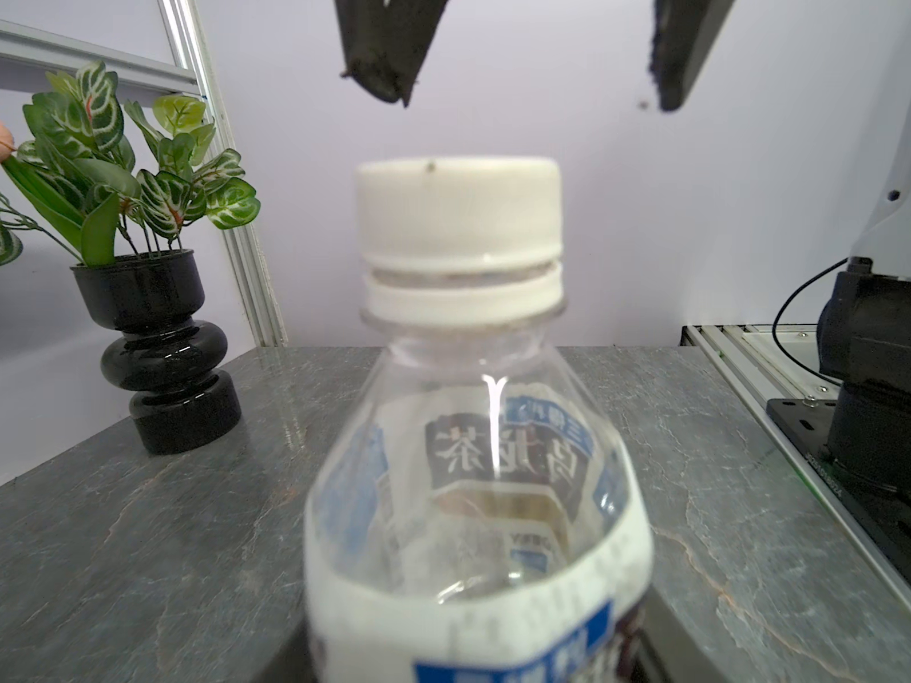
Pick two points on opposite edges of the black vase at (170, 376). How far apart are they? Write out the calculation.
Physical size ≈ 18.0 cm
Endpoints: (135, 255), (191, 448)
Apparent size = √((191 - 135)² + (448 - 255)²) = 201 px
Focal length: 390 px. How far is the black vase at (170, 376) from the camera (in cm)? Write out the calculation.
Depth = focal length · physical size / apparent size = 390 · 18.0 / 201 = 34.9 cm
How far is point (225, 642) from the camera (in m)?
0.213
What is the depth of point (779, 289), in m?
0.553
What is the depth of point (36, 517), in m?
0.319
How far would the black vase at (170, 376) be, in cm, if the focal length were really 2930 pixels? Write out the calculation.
Depth = focal length · physical size / apparent size = 2930 · 18.0 / 201 = 262.4 cm
